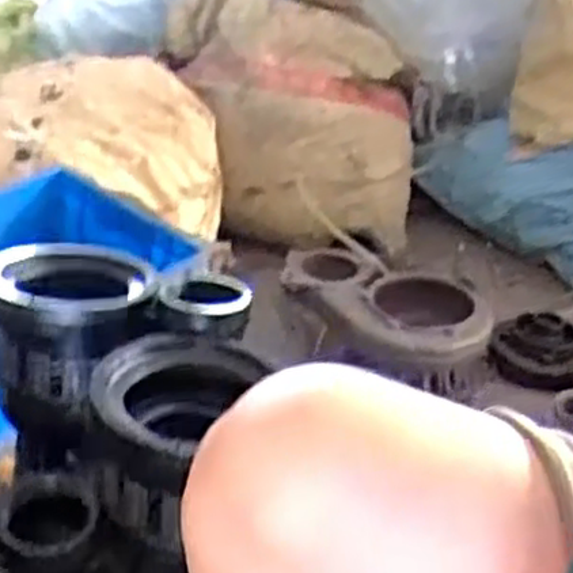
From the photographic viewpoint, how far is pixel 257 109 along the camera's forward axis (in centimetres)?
146.9

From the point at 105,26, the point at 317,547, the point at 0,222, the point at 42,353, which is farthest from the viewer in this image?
the point at 105,26

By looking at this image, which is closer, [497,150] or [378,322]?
[378,322]

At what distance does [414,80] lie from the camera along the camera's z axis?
5.289 feet

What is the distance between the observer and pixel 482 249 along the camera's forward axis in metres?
1.551

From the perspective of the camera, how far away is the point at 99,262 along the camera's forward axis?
858 millimetres

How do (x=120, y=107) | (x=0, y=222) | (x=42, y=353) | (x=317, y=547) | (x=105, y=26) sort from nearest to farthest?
1. (x=317, y=547)
2. (x=42, y=353)
3. (x=0, y=222)
4. (x=120, y=107)
5. (x=105, y=26)

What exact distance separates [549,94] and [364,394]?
108.2 centimetres

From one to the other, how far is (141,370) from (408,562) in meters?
0.330

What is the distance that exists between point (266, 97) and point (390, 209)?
26.2 cm

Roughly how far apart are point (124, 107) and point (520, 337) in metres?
0.667

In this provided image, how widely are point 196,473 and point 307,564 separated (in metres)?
0.078

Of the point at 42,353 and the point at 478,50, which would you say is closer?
the point at 42,353

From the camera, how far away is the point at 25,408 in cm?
74.7

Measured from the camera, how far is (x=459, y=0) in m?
1.644

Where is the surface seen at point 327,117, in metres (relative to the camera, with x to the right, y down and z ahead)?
(0.061, -0.258, 1.506)

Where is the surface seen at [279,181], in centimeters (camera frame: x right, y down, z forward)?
(-1.4, -15.9, 147.3)

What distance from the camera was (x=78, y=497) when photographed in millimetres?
683

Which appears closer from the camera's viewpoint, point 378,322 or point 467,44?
point 378,322

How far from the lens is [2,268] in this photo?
2.651 ft

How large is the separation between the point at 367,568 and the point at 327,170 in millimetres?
1127

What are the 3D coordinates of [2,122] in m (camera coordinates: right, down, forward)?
(-0.429, -0.247, 1.418)

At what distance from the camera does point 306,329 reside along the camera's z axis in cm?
139.5
